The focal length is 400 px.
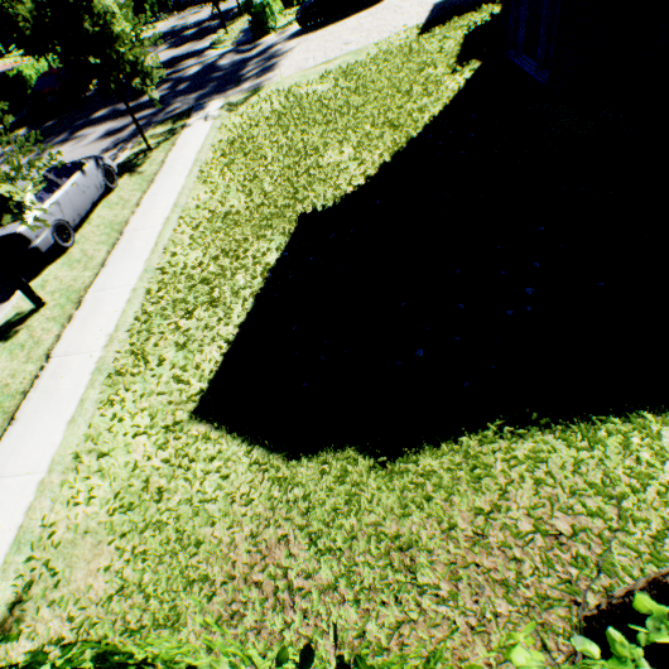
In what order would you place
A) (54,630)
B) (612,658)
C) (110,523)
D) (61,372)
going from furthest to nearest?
(61,372)
(110,523)
(54,630)
(612,658)

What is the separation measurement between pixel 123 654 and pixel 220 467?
2495 millimetres

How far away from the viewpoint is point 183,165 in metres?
12.0

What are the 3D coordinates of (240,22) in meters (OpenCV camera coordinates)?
(-6.97, -23.00, 27.96)

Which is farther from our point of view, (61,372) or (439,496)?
(61,372)

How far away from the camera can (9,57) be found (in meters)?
37.8

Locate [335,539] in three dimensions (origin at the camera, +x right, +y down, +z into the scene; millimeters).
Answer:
(-14, 1977, 4059)

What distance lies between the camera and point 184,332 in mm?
7020

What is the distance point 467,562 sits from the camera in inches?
140

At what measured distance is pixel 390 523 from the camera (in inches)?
158

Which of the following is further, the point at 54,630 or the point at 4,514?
the point at 4,514

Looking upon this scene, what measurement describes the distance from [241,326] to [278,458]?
2539 mm

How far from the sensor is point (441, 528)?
3.81 m

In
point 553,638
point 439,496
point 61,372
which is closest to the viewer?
point 553,638

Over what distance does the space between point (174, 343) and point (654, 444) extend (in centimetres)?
646

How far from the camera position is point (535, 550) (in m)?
3.57

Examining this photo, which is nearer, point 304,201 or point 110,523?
point 110,523

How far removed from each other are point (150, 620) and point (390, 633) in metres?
2.51

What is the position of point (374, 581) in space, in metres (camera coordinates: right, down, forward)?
(0.33, 2.15, 3.70)

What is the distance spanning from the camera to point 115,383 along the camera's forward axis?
647 cm

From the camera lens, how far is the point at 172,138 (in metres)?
13.9

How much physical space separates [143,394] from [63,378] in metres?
1.76

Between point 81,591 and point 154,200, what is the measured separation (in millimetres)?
9363
